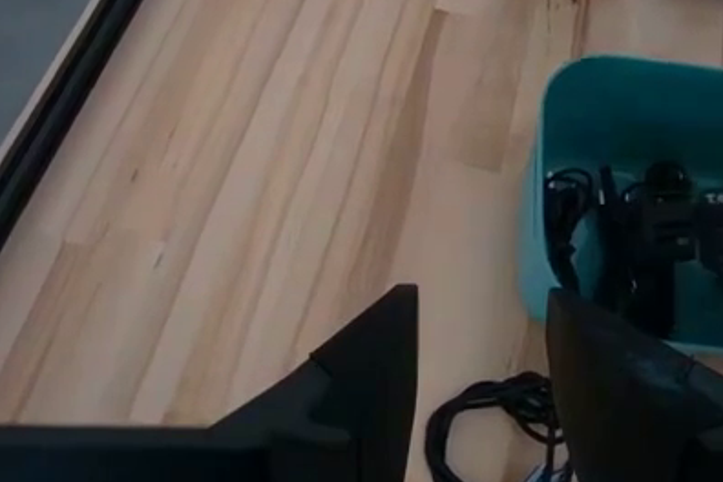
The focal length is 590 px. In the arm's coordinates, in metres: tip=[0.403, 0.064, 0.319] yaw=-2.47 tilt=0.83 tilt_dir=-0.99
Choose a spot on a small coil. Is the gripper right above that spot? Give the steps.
Small coil: pixel (490, 439)
Spot straight below the gripper: (410, 465)
Gap right in the image: about 0.055 m
Gap up in the image: about 0.018 m
Image right, in the arm's axes = (cos(yaw), sin(yaw)) = (cos(-2.47), sin(-2.47)) = (-0.783, -0.622)
Image up, in the arm's axes = (-sin(yaw), cos(yaw)) = (0.622, -0.783)
Move = gap right * image right + gap up * image up = 0.055 * (-0.783, -0.622) + 0.018 * (0.622, -0.783) = (-0.032, -0.048) m
Target = tip + move = (0.403, 0.064) + (-0.032, -0.048) = (0.371, 0.016) m
Distance to move = sqrt((-0.032)^2 + (-0.048)^2) = 0.058 m
Lined up (within 0.02 m)? 0.058 >= 0.02, so no
